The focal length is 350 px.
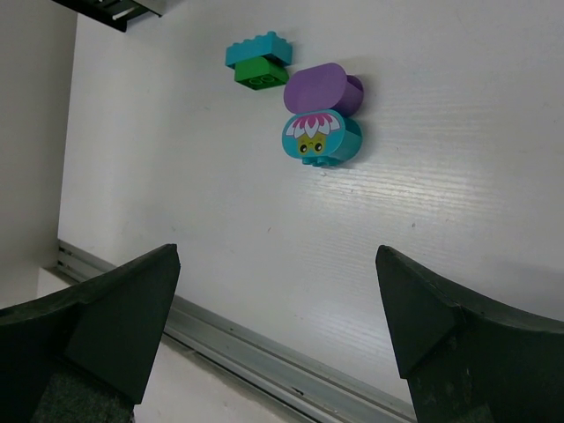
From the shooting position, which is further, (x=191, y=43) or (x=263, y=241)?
(x=191, y=43)

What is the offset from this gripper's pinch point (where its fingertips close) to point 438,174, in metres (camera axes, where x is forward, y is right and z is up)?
(0.107, 0.116, 0.044)

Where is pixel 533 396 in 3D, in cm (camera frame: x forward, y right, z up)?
(5.7, 4.1, -3.1)

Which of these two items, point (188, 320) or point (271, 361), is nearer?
point (271, 361)

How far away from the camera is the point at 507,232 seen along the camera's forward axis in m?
0.228

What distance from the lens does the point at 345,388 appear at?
0.300 meters

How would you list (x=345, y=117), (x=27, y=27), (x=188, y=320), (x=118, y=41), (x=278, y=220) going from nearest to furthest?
(x=345, y=117)
(x=278, y=220)
(x=188, y=320)
(x=118, y=41)
(x=27, y=27)

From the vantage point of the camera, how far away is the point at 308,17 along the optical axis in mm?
333

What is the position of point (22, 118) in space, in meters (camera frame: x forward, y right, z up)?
(0.662, -0.518, 0.176)

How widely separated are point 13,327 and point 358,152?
10.52 inches

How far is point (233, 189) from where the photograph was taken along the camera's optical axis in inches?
15.23

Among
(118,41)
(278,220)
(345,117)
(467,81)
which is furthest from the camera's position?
(118,41)

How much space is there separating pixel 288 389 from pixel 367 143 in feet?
0.820

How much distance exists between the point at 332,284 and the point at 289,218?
76mm

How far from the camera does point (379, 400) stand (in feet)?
0.920

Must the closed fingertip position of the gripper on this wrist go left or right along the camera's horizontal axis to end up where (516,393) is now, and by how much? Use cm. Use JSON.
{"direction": "right", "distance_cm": 4.6}

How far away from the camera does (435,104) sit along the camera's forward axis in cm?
25.8

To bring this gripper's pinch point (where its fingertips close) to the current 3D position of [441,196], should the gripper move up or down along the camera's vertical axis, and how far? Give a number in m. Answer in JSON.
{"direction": "up", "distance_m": 0.028}

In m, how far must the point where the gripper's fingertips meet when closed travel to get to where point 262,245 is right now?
0.212

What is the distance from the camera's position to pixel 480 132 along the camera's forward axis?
0.785ft

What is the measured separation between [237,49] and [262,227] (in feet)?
0.597

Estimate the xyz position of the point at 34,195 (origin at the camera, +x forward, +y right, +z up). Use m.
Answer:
(0.692, -0.516, 0.028)

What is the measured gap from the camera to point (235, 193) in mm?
385

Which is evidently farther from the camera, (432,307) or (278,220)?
(278,220)

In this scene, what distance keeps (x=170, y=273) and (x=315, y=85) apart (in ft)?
0.682

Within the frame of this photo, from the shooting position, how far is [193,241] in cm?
42.8

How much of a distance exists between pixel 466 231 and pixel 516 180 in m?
0.046
